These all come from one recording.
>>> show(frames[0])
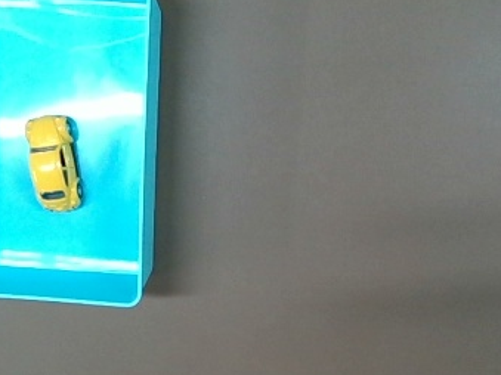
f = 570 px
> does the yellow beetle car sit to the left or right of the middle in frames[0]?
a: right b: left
b
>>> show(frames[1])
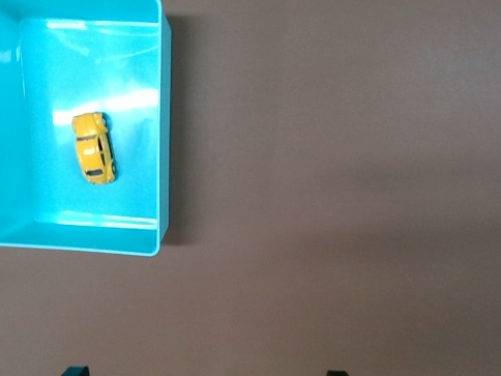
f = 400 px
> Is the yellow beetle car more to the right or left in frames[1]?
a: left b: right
a
